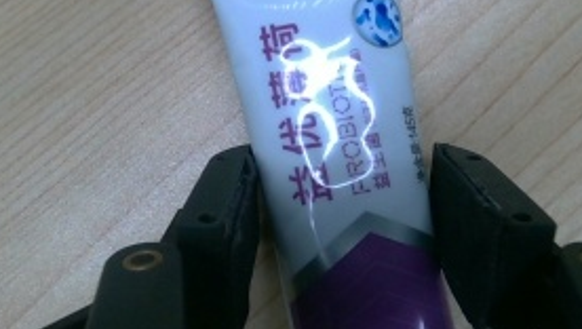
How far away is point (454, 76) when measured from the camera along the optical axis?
0.361ft

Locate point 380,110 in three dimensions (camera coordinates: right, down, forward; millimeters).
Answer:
(19, -11, 96)

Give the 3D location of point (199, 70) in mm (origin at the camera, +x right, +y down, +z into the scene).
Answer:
(-22, -23, 112)

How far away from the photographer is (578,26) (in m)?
0.11

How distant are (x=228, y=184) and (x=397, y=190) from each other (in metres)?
0.03

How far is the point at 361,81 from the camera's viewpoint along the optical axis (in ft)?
0.32

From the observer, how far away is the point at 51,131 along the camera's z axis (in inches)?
4.45

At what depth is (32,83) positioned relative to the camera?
11.3 cm

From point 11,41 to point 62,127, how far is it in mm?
25

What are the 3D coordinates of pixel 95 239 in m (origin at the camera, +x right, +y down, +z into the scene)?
(-0.048, 0.018, 0.113)

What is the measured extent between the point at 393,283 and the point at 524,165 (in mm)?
53

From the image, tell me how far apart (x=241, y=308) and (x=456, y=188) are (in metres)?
0.04

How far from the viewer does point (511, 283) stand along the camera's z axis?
7.0cm

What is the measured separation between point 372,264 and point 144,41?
0.08 m

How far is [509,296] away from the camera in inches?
2.79

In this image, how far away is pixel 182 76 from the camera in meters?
0.11

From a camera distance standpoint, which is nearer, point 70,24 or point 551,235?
point 551,235

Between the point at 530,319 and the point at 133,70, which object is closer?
the point at 530,319

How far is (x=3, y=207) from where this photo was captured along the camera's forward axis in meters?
0.11

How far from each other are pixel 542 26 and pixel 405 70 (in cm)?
4.0
